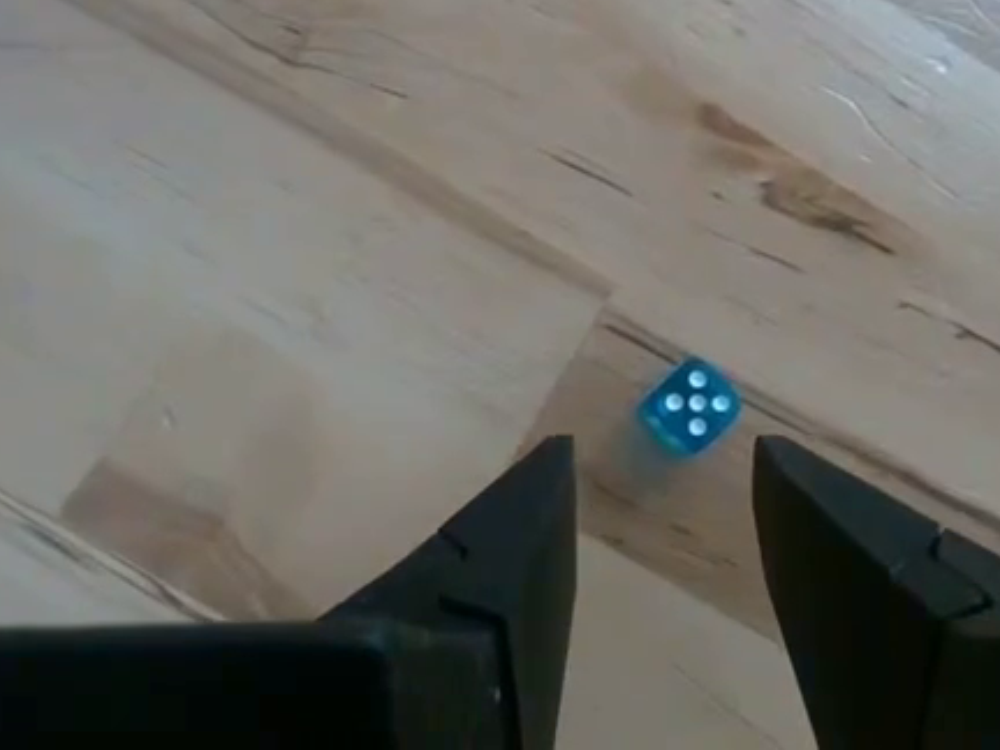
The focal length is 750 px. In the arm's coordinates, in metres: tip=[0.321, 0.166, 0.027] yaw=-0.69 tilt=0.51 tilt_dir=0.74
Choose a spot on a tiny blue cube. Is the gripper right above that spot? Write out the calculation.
Tiny blue cube: pixel (693, 403)
Where the gripper would land: (648, 451)
Offset right in the image ≈ 0.006 m
Offset up in the image ≈ 0.008 m
Image right, in the arm's axes = (cos(yaw), sin(yaw)) = (cos(-0.69), sin(-0.69)) = (0.771, -0.637)
Image up, in the arm's axes = (-sin(yaw), cos(yaw)) = (0.637, 0.771)
Move = offset right × image right + offset up × image up = 0.006 × (0.771, -0.637) + 0.008 × (0.637, 0.771) = (0.010, 0.002) m
Goal = tip + move = (0.321, 0.166) + (0.010, 0.002) = (0.331, 0.168) m
Distance to move = √(0.010² + 0.002²) = 0.010 m
Lined up (within 0.02 m)? 0.010 < 0.02, so yes
